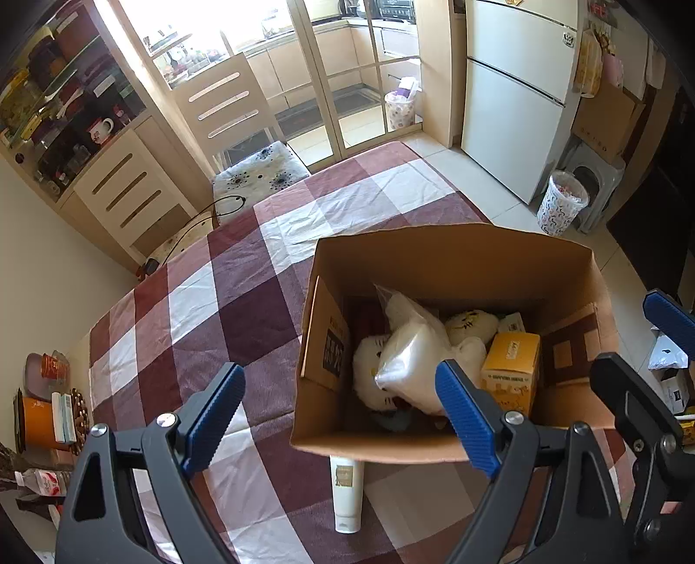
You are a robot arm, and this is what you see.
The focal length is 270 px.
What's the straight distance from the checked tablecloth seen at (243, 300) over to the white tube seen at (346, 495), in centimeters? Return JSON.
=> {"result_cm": 30.2}
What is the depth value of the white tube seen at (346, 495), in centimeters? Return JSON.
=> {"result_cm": 22.9}
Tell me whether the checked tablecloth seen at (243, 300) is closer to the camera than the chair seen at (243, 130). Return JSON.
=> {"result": true}
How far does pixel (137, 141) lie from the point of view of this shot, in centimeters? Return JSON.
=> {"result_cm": 66.1}
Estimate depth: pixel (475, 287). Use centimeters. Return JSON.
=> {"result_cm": 23.1}
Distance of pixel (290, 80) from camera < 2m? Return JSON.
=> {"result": true}
